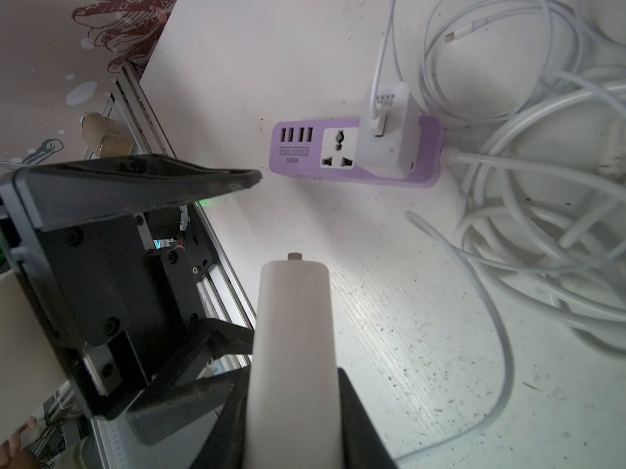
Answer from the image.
### camera to the purple power strip at (296,160) distance pls
(in centimetres)
roughly 26.0 cm

### i need the depth for the white charger at (386,138)
(in centimetres)
roughly 17.1 cm

### Range to the point at (233,409)? (in centimetres)
roughly 7.2 cm

